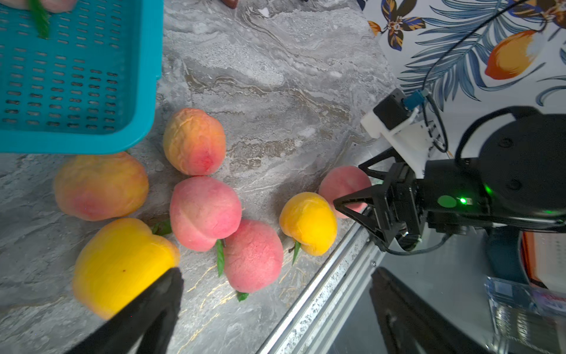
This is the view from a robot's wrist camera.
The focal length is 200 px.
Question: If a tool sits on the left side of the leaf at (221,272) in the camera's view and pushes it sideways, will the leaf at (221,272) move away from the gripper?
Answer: No

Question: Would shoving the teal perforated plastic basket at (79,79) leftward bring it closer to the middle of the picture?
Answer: No

